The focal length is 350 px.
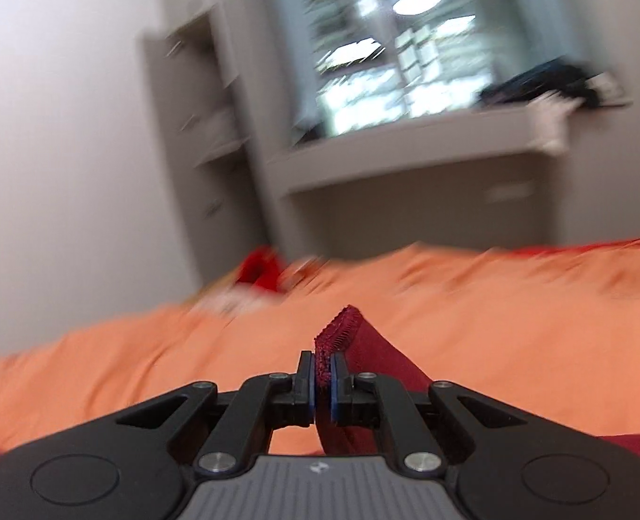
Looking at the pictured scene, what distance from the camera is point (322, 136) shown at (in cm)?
212.4

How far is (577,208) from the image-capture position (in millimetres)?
1425

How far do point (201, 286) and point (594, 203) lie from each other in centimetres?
234.0

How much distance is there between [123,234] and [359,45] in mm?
2040

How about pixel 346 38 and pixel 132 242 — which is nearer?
pixel 132 242

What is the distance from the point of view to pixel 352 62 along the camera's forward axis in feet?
7.661

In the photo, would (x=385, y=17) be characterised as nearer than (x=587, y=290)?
No

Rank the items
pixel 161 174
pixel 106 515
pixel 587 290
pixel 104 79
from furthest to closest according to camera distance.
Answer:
pixel 161 174
pixel 104 79
pixel 587 290
pixel 106 515

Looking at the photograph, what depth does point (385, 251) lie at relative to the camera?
2494mm

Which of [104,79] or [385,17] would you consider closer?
[104,79]

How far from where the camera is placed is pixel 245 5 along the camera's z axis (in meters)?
1.760

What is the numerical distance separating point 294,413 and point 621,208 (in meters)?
2.001

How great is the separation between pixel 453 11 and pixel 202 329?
112.30 inches

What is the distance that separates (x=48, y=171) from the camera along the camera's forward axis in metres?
1.289

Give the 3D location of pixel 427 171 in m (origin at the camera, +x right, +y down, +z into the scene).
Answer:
(0.705, -0.594, 2.223)

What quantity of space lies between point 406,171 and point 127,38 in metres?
2.029

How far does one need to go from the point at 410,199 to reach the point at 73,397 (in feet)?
7.282

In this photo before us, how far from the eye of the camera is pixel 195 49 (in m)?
2.159

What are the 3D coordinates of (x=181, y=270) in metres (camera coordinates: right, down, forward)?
(-0.851, 0.057, 2.060)

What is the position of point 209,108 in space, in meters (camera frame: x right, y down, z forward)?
(-0.797, -1.105, 2.315)

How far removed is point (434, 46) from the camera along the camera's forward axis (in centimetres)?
229.5

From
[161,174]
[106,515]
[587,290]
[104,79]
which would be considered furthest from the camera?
[161,174]

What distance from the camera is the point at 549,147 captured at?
1319 millimetres
